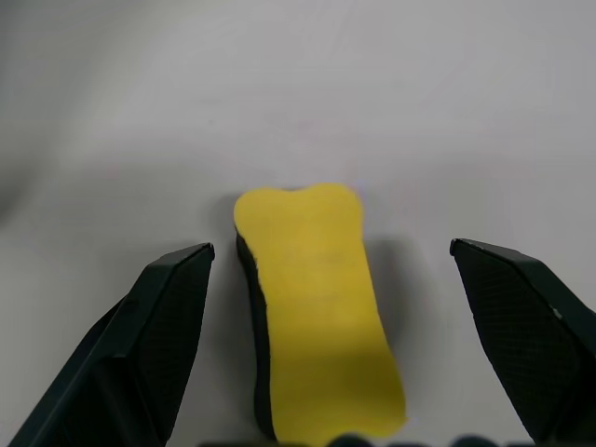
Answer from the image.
What's the spatial distance between the point at x=383, y=355 and the eraser at x=318, y=322? Use centimetres. Roughly is fine.
=> 2cm.
What's the spatial distance between the point at x=356, y=294 and the point at x=294, y=169? Use centimetres. Roughly is fine.
=> 6cm.
What's the spatial distance between the point at x=338, y=145 and the point at x=283, y=348? Use centimetres. Roughly is fine.
=> 8cm.
What's the spatial distance between the point at x=337, y=21 and the point at x=377, y=412? Use centimetres. Roughly is fine.
=> 16cm.
Tell me the distance between the camera and the eraser at x=318, y=322. Use centimetres. Roughly is fine.
=> 10cm.
